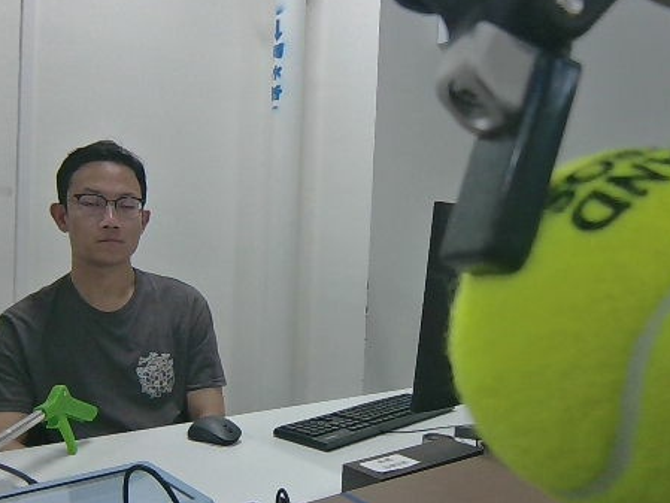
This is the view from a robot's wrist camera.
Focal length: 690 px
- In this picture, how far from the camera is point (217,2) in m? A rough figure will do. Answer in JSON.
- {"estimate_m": 2.7}
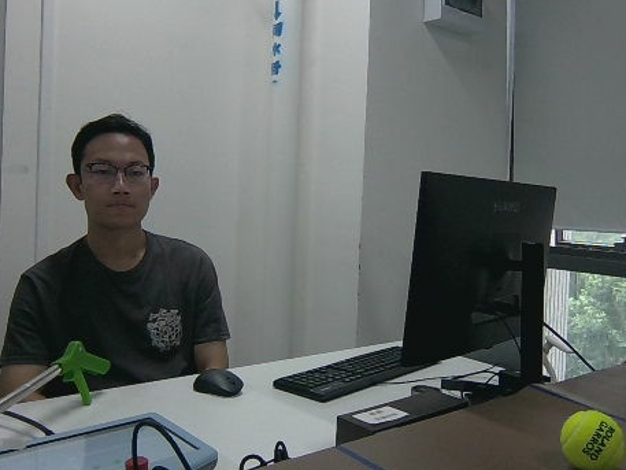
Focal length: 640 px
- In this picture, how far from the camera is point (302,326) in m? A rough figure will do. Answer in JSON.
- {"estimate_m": 2.6}
